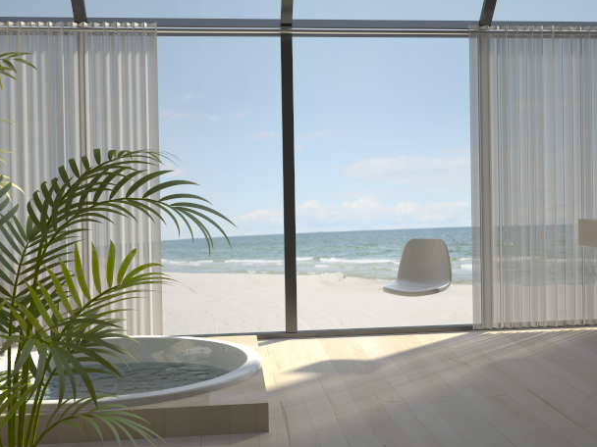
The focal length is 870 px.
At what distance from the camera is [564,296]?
5.92 m

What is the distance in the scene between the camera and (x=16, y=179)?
222 inches

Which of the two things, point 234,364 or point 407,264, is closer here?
point 234,364

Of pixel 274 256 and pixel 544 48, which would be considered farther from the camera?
pixel 274 256

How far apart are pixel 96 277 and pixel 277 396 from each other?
2.42 meters

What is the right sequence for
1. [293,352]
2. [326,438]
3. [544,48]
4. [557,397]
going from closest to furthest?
[326,438] < [557,397] < [293,352] < [544,48]

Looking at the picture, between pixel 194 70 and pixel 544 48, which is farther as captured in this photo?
pixel 194 70

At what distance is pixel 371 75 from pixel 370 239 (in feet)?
10.0

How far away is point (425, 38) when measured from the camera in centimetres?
1593

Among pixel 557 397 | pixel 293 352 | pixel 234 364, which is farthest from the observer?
pixel 293 352

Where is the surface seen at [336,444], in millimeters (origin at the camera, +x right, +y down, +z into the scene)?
(153, 887, 3515)

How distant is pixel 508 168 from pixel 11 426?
4388 mm

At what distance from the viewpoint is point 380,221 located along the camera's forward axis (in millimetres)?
16177

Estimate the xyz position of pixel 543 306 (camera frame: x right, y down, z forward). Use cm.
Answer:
(169, 57, 593)

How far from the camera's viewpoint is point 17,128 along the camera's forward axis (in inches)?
222

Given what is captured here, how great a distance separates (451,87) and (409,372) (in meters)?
11.8

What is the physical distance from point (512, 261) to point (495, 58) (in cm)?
140

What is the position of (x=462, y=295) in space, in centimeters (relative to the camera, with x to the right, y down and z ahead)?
(306, 134, 1609)

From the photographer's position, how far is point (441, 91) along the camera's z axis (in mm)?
15955

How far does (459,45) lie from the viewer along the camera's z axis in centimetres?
1587

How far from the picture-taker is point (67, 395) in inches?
173

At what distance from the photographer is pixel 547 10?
1556cm

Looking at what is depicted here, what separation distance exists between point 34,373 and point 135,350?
291cm
